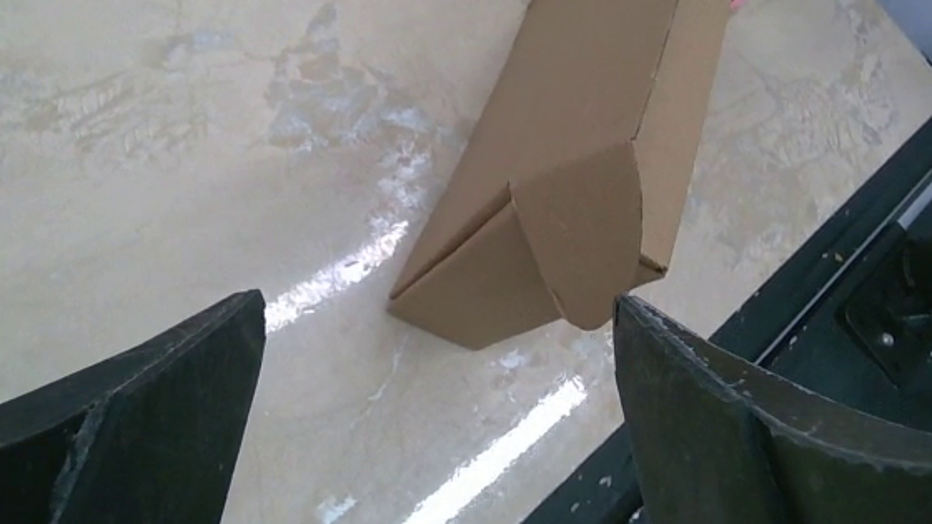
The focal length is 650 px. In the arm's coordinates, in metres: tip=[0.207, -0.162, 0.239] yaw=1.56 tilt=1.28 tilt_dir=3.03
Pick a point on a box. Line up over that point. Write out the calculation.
Box: at (558, 210)
Where the gripper would land: (322, 410)
Error right in the picture ≈ 0.047 m
Error up in the picture ≈ 0.041 m
Picture right, in the arm's axes = (cos(yaw), sin(yaw)) = (cos(1.56), sin(1.56)) = (0.011, 1.000)
Picture up, in the arm's axes = (-sin(yaw), cos(yaw)) = (-1.000, 0.011)
Move = error right × picture right + error up × picture up = 0.047 × (0.011, 1.000) + 0.041 × (-1.000, 0.011) = (-0.040, 0.047) m
Goal = tip + move = (0.207, -0.162) + (-0.040, 0.047) = (0.167, -0.115) m
Distance to move = √((-0.040)² + 0.047²) = 0.062 m
Lined up to begin with (within 0.02 m)? 0.062 ≥ 0.02, so no
